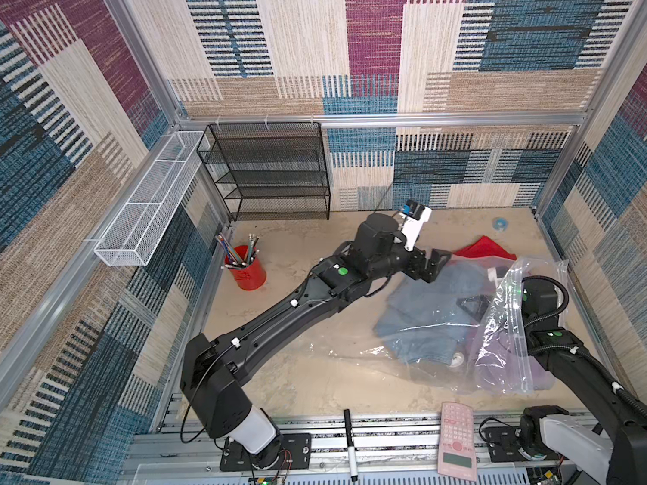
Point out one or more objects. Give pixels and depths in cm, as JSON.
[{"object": "pink calculator", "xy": [456, 427], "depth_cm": 76.6}, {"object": "red pen cup", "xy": [251, 276], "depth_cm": 98.3}, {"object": "blue tape roll", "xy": [500, 223], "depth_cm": 118.8}, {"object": "pens in cup", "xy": [236, 263], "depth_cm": 89.3}]
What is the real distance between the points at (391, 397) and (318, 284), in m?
0.470
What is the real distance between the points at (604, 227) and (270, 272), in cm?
101.2
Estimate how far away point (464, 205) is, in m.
1.261
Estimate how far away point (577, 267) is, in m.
1.061
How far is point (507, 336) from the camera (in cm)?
64.3
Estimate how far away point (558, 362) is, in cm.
58.1
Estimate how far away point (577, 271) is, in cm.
105.8
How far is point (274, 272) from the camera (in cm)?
106.9
